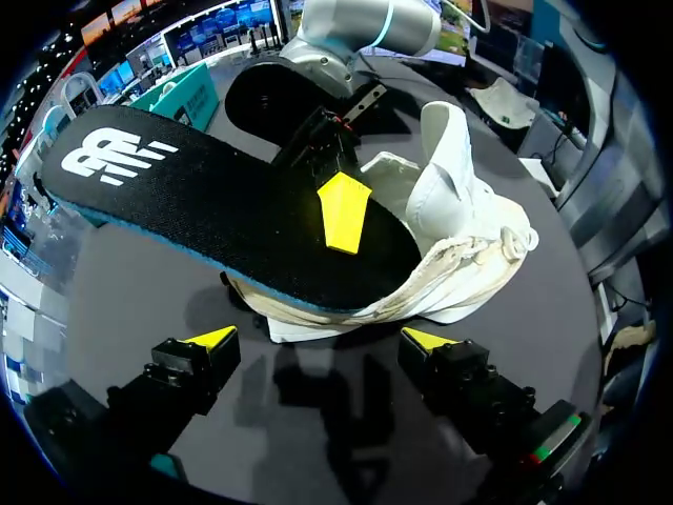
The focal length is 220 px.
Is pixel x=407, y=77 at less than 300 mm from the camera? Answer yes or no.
No
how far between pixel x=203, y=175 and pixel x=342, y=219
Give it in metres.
0.070 m
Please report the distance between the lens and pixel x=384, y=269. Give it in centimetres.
13.4 cm
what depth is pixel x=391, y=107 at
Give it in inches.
14.1 in
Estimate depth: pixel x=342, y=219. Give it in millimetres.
114 mm
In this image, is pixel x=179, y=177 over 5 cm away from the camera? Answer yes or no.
Yes
